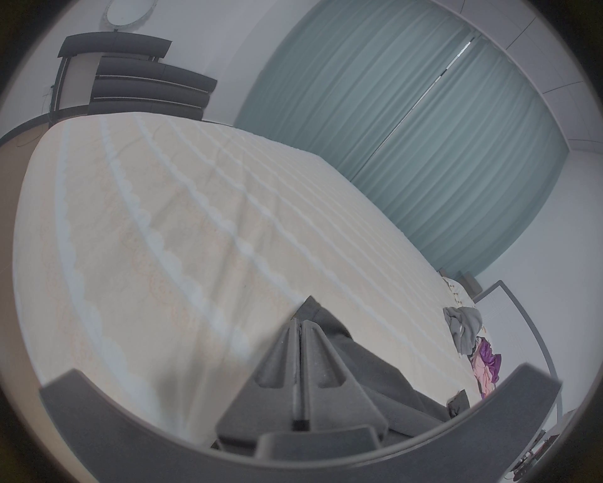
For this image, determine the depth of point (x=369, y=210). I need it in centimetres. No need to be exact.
82 centimetres.
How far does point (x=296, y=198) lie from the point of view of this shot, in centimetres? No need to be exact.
35 centimetres.
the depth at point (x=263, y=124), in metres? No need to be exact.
1.60 metres.
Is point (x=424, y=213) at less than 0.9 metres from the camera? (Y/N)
N.
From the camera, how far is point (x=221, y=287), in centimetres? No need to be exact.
13 centimetres.
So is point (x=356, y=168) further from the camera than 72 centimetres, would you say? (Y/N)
Y.
